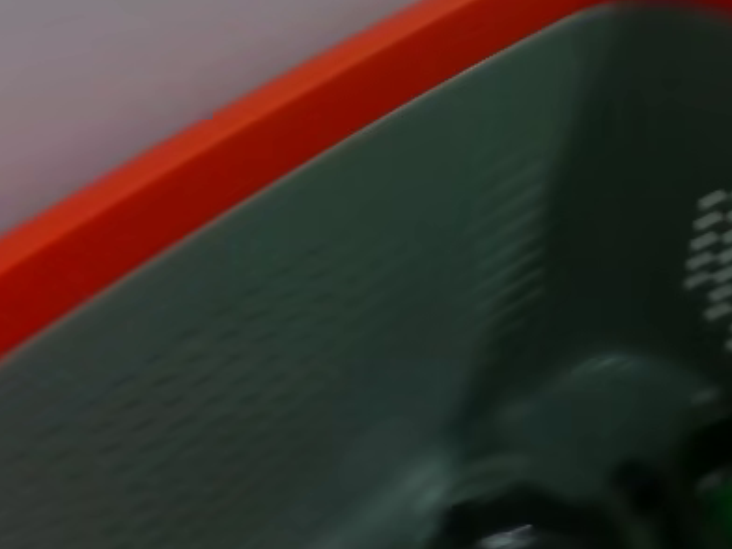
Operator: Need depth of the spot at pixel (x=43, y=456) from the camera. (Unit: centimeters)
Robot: The spot at pixel (x=43, y=456) sits about 28.3 cm away.
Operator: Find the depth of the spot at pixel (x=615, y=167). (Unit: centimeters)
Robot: Maybe 36.0 cm.
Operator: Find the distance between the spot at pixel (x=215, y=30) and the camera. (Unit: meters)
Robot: Approximately 0.278 m.
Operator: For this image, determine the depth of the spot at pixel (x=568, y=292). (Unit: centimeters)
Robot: I'd say 40.3 cm.
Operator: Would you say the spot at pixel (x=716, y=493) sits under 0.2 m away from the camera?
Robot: no
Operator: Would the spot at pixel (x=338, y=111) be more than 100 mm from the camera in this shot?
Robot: yes
